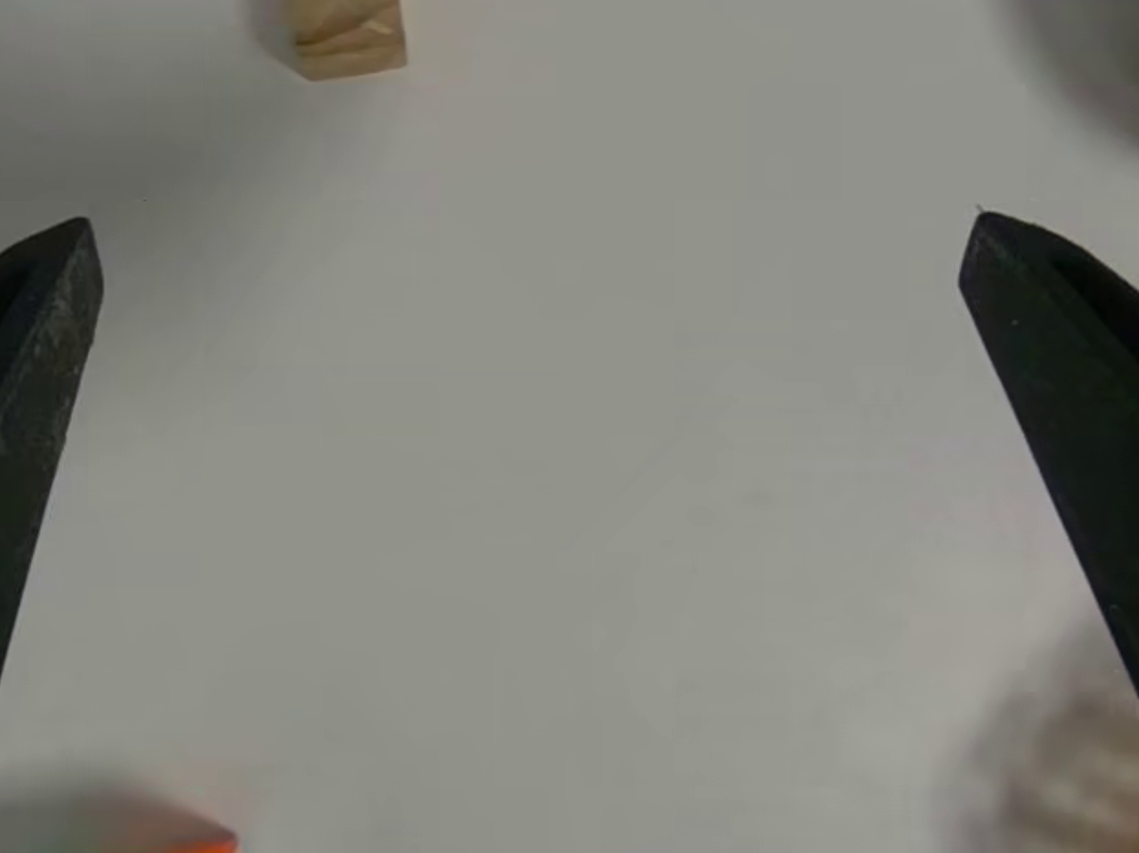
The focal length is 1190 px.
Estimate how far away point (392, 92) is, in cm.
29.0
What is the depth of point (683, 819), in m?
0.283
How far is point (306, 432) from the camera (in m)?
0.287
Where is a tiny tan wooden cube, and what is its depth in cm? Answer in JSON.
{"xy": [345, 24], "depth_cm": 26.4}
